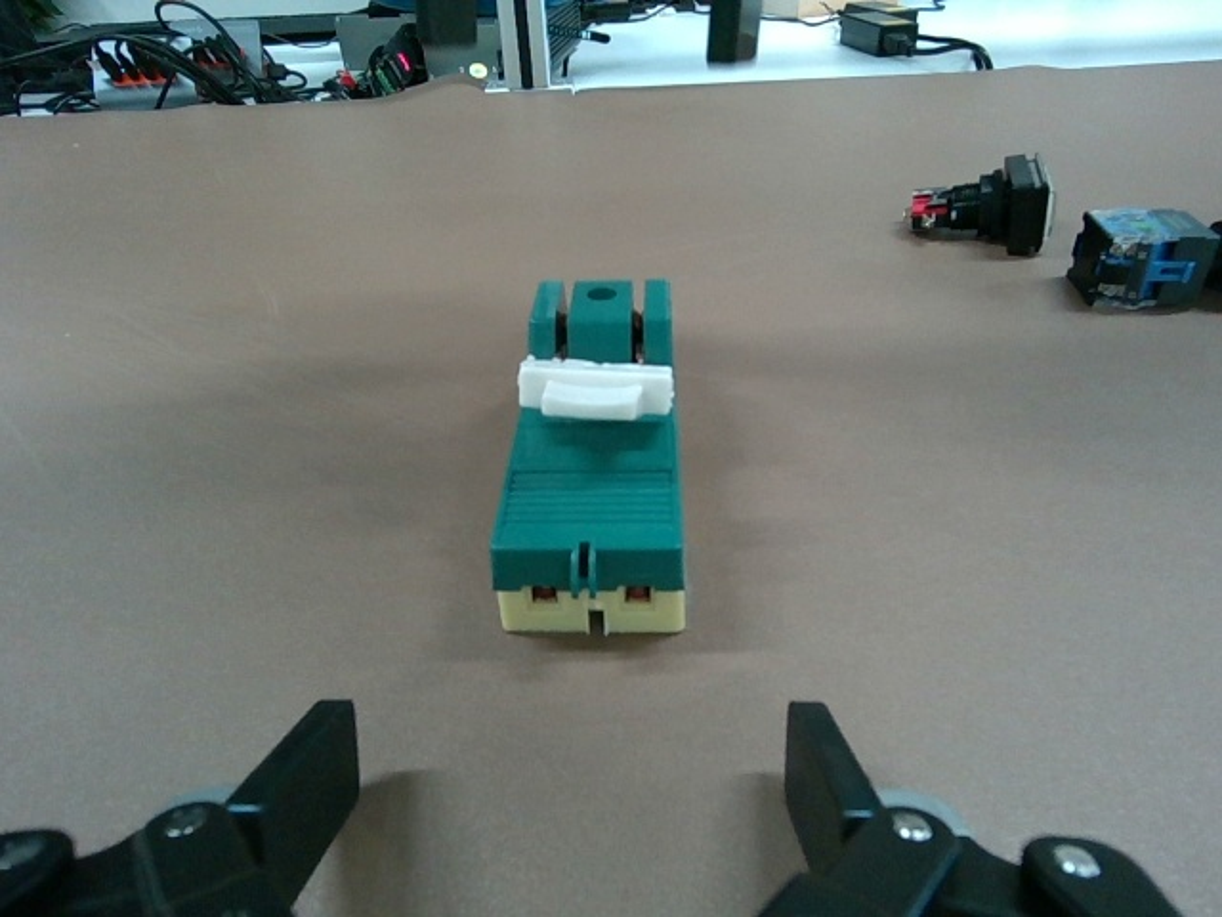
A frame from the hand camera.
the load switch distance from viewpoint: 0.181 m
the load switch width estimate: 0.042 m
